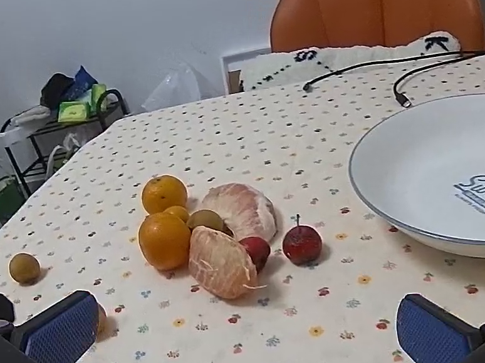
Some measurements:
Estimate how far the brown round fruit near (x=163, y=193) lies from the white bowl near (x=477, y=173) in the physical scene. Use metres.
0.255 metres
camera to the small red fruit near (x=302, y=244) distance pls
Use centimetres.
30.0 centimetres
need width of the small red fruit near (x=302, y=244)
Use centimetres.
2.6 centimetres
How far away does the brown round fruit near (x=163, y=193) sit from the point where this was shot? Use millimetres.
394 millimetres
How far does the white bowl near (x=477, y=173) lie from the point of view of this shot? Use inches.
12.9 inches
